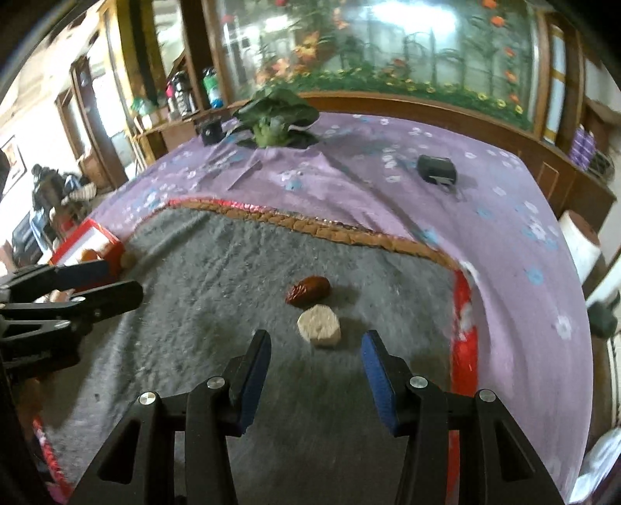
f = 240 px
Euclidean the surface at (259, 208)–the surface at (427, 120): 1125 millimetres
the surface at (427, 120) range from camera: 885 millimetres
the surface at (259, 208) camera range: 241 millimetres
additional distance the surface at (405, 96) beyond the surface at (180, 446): 759 millimetres
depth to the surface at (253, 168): 328 millimetres
